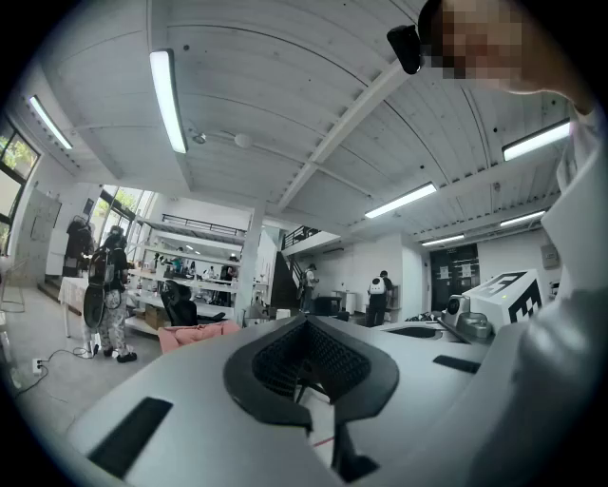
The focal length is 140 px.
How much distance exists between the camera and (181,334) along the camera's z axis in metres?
0.662

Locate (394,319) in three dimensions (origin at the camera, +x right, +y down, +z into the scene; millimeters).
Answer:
(2415, 1981, 3166)

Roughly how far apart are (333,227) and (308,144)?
242.4 centimetres

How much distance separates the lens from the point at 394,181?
198.0cm

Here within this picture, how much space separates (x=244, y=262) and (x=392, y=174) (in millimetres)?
2882

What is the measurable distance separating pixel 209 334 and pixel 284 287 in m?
4.896

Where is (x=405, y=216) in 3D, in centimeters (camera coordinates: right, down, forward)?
(241.5, -66.5, 295.6)

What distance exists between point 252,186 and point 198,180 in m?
1.107

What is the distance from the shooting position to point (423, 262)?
4.117 meters

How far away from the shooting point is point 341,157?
1.719 m

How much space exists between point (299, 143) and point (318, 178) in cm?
72.3

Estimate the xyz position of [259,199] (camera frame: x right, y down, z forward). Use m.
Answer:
(-0.933, -0.967, 2.924)

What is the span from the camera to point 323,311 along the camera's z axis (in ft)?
3.793

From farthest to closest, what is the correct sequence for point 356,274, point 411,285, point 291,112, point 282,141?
point 356,274 > point 411,285 > point 282,141 > point 291,112

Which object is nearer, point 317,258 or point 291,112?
point 291,112

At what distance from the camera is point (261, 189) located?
2.619 m

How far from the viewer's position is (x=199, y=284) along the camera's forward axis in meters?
1.862

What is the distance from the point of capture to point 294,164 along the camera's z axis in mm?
1935

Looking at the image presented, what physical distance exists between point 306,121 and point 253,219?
2.029m

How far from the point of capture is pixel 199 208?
5.893m

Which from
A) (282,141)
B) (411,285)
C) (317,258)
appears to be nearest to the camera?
(282,141)

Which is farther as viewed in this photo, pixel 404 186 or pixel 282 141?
pixel 404 186

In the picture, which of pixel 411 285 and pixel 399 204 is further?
pixel 411 285
